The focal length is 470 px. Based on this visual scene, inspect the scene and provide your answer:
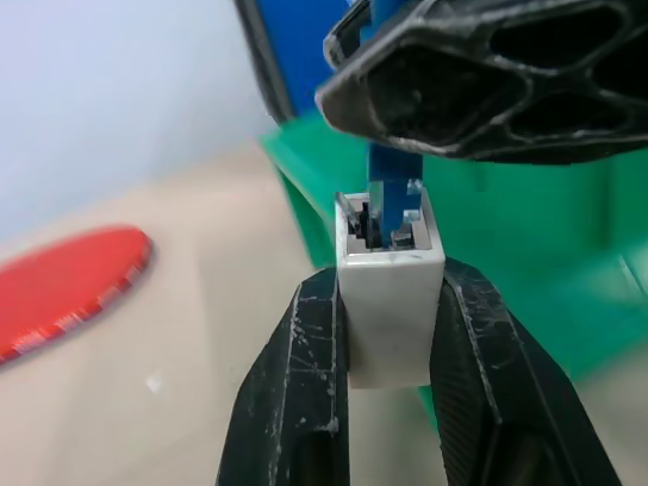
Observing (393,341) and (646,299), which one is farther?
(646,299)

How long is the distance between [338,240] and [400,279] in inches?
0.50

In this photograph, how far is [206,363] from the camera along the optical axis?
23.7 cm

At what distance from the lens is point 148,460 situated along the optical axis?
0.629 ft

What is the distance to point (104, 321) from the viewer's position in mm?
311

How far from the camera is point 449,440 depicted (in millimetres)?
68

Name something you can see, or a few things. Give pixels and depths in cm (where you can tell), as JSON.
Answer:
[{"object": "blue cable", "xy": [385, 161]}, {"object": "white coupler", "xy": [390, 290], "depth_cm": 7.8}]

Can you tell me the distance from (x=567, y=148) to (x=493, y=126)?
1.1 cm

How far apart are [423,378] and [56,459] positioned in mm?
196

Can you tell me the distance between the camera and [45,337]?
0.970ft

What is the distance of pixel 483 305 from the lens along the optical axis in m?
0.070

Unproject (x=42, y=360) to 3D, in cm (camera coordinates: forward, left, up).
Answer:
(29.2, 17.3, -7.2)

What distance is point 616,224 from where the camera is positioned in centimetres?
17.8

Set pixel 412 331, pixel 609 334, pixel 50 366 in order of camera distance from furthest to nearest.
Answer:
pixel 50 366 > pixel 609 334 > pixel 412 331

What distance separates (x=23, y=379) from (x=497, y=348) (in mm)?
304

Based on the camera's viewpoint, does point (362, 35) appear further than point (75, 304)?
No

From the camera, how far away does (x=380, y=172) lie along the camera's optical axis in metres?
0.076

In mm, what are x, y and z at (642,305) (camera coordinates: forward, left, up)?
(143, -100, -20)
